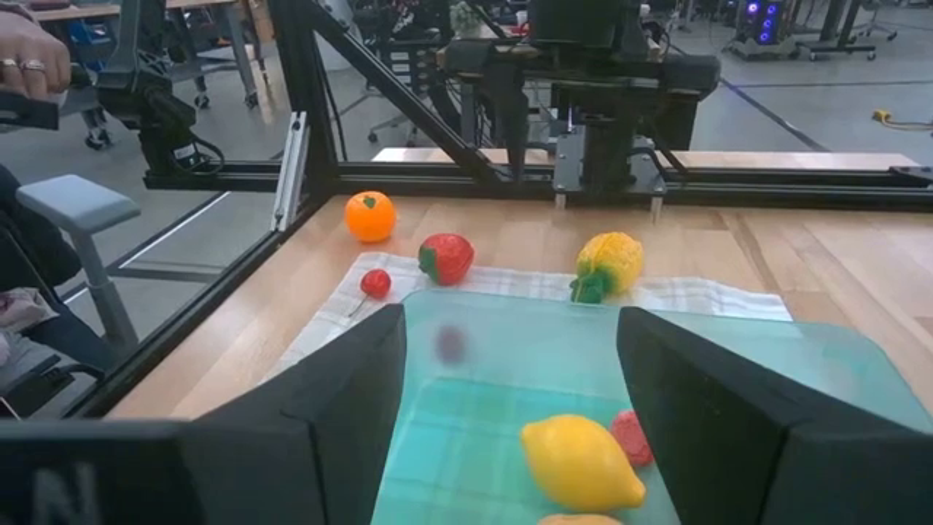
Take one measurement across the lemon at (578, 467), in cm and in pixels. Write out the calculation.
Actual span ~ 4.3 cm
Opposite edges: (542, 490), (617, 444)
Span in the image = sqrt((617 - 542)**2 + (490 - 444)**2) = 88 px
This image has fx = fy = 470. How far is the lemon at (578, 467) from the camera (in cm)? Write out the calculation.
Depth = focal length * actual span / span in the image = 470 * 4.3 / 88 = 23.0 cm
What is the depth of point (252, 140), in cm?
340.6
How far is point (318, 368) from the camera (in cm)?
7.7
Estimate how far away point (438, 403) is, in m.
0.303
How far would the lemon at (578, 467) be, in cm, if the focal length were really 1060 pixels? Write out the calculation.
Depth = focal length * actual span / span in the image = 1060 * 4.3 / 88 = 51.8 cm
